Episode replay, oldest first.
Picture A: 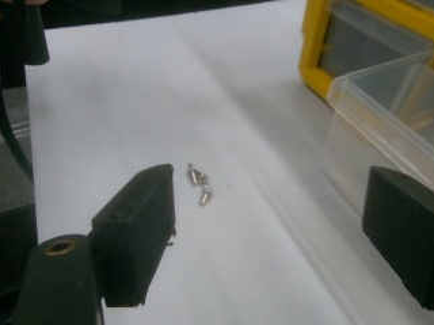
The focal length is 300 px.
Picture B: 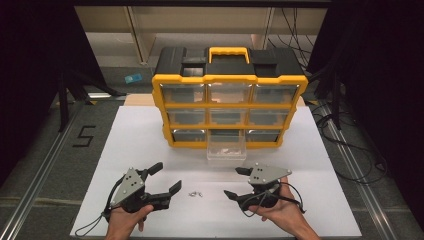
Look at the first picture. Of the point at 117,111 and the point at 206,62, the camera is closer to the point at 117,111.
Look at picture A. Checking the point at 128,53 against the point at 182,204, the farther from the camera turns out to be the point at 128,53.
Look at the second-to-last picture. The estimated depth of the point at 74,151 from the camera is 275 millimetres.
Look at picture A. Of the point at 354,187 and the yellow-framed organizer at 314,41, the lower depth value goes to the point at 354,187.
